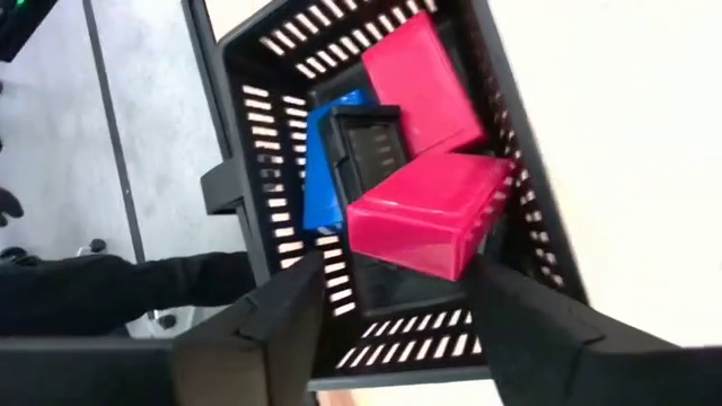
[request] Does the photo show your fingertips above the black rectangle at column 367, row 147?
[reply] No.
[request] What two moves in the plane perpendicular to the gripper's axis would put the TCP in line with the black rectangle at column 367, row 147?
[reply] Shift 8 millimeters to the left and 26 millimeters up.
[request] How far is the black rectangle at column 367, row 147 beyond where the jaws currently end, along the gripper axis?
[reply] 52 millimeters more.
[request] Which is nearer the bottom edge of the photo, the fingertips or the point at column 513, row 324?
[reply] The point at column 513, row 324 is nearer the bottom of the photo than the fingertips.
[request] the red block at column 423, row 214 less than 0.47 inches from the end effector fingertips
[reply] No.
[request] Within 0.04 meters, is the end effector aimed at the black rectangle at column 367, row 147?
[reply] Yes.
